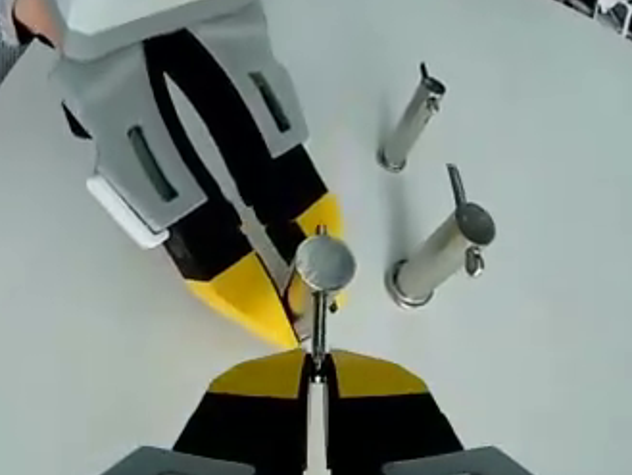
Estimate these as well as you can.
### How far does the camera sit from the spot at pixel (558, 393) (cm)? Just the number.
19.1

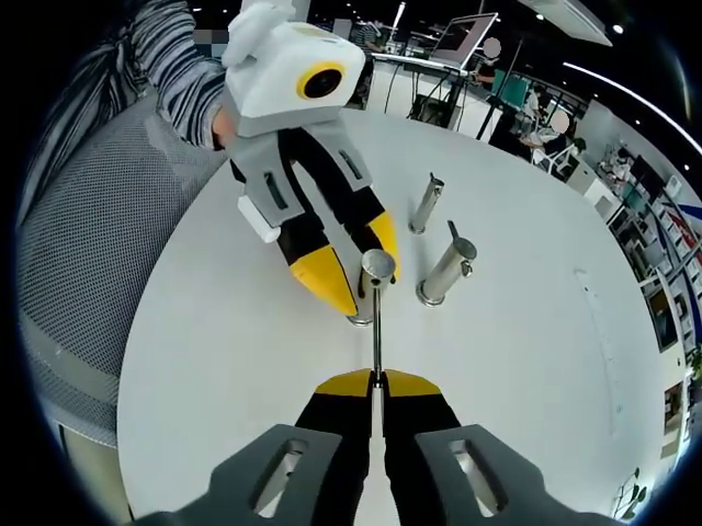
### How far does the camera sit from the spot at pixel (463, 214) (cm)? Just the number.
28.0

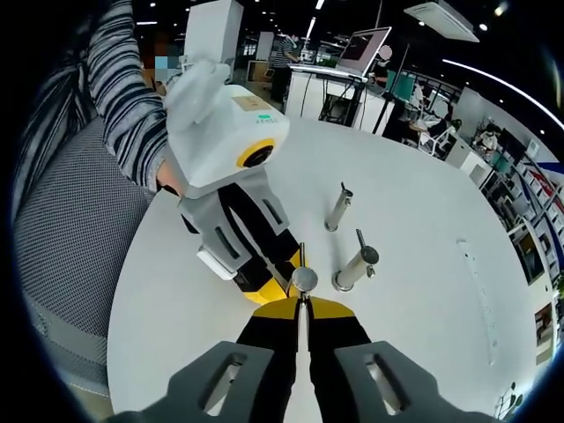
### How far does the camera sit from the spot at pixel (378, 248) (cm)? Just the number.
23.9

